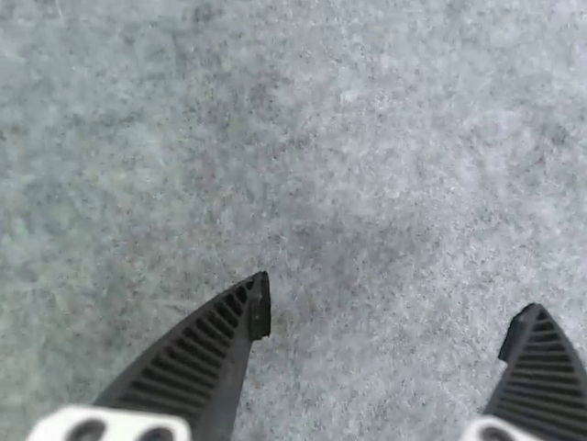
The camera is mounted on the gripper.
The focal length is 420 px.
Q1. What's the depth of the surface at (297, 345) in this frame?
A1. 0.152 m

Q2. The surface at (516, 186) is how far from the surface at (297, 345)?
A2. 0.124 m

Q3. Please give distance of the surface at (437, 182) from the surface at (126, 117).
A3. 0.129 m

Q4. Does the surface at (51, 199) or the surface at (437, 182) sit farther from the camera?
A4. the surface at (437, 182)

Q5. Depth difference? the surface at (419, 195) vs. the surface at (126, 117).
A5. 0.026 m

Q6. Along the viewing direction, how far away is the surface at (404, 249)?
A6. 0.171 m

